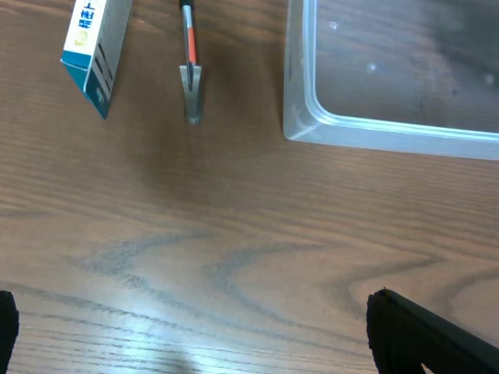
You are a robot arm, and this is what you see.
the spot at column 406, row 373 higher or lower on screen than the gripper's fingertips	lower
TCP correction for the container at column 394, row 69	right: 18.9 centimetres and up: 3.2 centimetres
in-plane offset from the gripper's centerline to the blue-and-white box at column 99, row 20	left: 7.3 centimetres and up: 7.4 centimetres
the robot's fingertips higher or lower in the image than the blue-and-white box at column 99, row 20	lower
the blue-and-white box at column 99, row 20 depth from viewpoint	23.9 centimetres
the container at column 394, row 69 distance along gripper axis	27.6 centimetres
